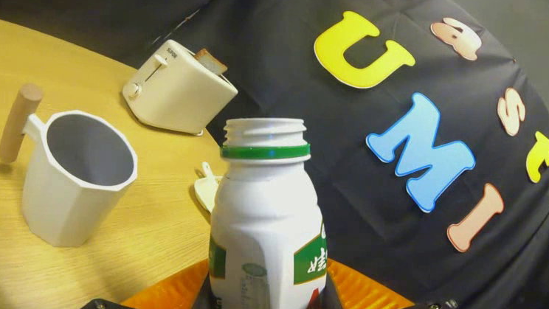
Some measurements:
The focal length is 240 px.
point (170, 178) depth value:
0.352 m
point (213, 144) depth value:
0.603 m
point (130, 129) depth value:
0.363 m
